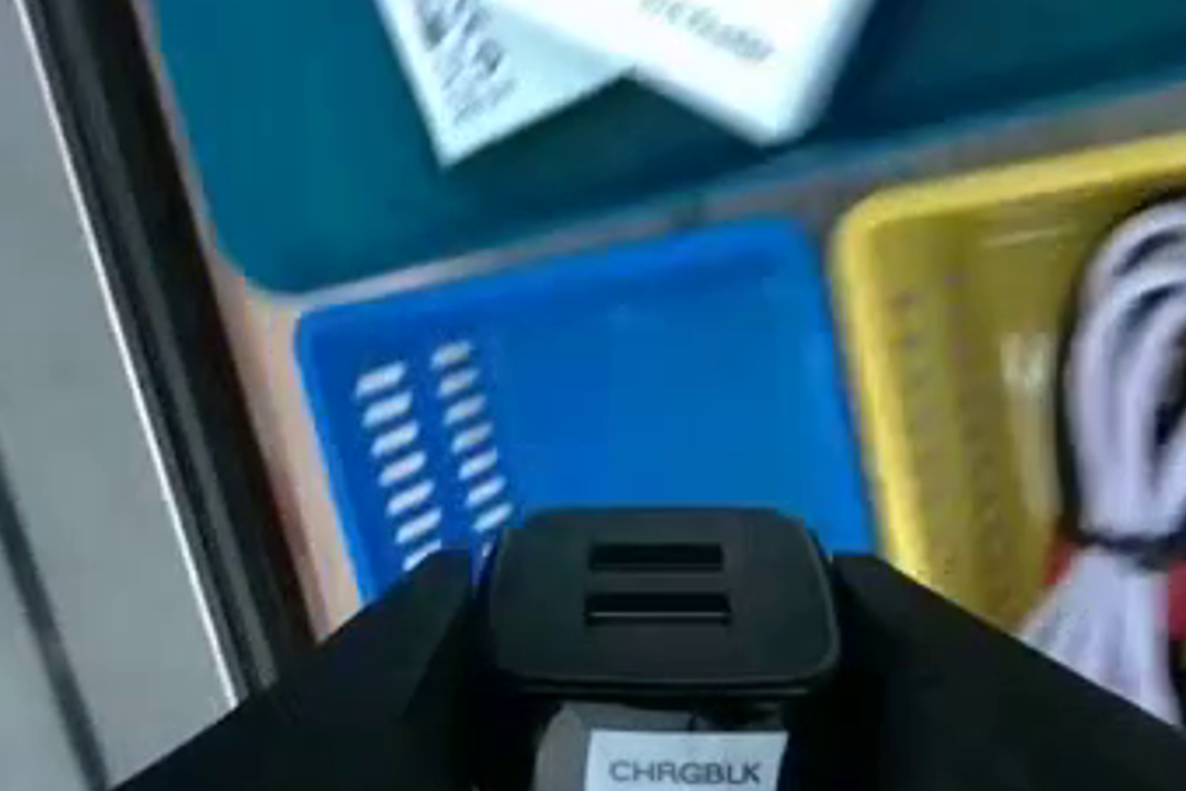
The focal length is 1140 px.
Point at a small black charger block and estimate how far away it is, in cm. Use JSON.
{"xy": [659, 771], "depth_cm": 8.7}
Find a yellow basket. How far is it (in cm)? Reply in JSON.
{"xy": [960, 250], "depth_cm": 20.6}
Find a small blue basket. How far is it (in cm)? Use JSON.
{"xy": [610, 379], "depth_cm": 27.1}
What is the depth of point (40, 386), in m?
1.600
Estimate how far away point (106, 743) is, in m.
1.816
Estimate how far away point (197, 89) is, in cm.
23.1
